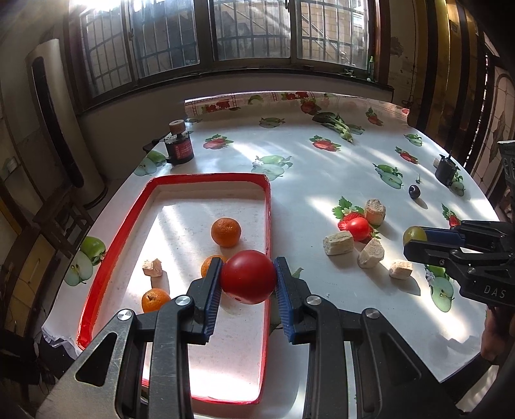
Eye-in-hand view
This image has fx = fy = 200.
[request] Please work out how wide the red tomato at [248, 277] is. Tell me briefly.
[reply] For the red tomato at [248, 277], the width is 0.032 m.
[request] The red tomato at [248, 277] or the red tray at [122, 232]: which one is farther away from the camera? Use a full sentence.
[reply] Of the red tomato at [248, 277] and the red tray at [122, 232], the one with the larger depth is the red tray.
[request] How far into the scene is the cork lid at [177, 127], counting from the camera? Use a full sentence.
[reply] Measured from the camera, the cork lid at [177, 127] is 0.365 m away.
